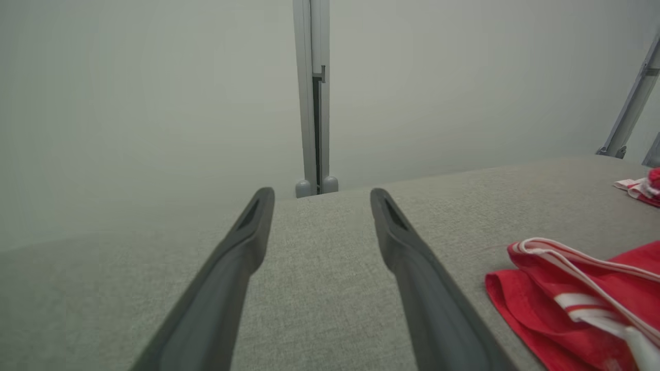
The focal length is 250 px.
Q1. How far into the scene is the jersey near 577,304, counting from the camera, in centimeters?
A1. Its depth is about 15.2 centimeters.

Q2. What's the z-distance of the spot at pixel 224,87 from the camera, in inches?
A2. 19.4 inches or so.

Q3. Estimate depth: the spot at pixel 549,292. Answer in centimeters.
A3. Depth: 16.4 centimeters.

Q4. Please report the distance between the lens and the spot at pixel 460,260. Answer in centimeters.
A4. I'd estimate 22.1 centimeters.

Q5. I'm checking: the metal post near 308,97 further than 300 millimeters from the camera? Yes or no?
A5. Yes.

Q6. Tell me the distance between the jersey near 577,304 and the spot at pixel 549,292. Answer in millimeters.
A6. It's about 16 millimeters.

